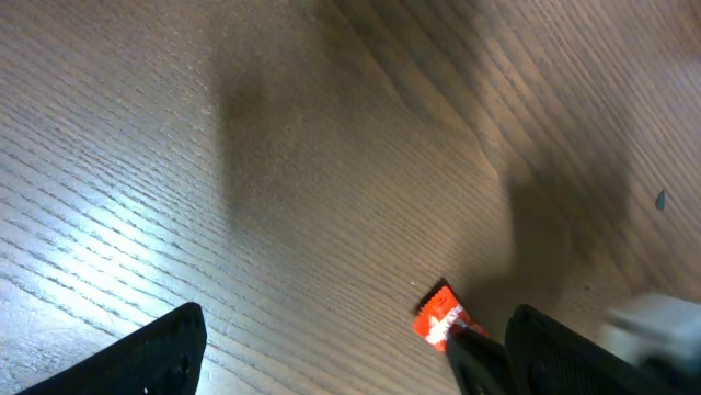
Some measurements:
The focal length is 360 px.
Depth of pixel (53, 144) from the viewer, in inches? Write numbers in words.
Six inches
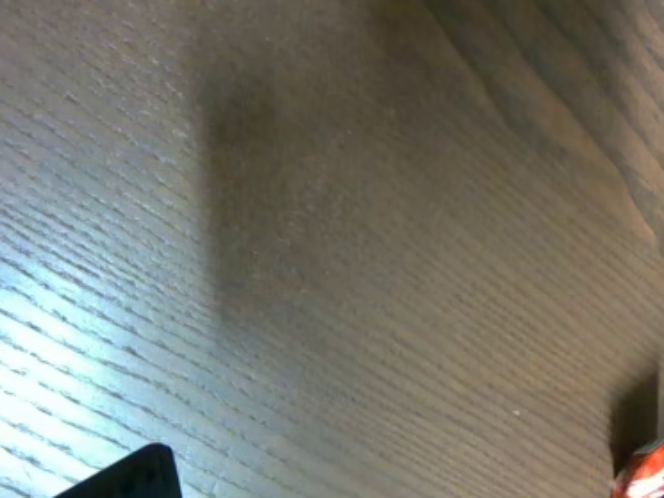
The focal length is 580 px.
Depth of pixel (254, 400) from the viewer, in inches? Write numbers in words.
Eight inches
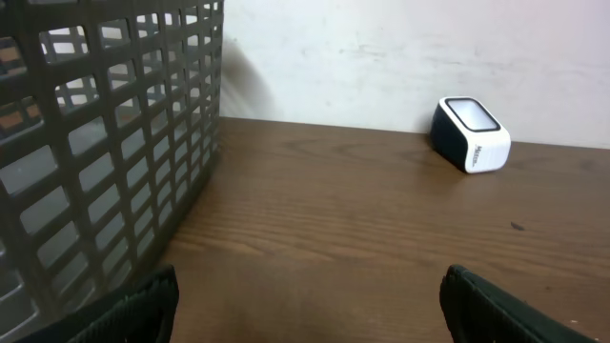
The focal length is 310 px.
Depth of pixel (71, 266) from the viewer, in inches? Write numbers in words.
Seven inches
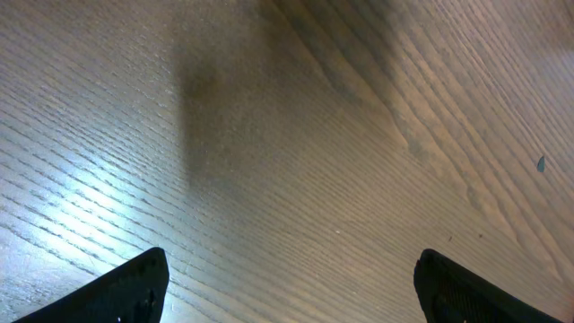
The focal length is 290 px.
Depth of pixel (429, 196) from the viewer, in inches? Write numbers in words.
Ten inches
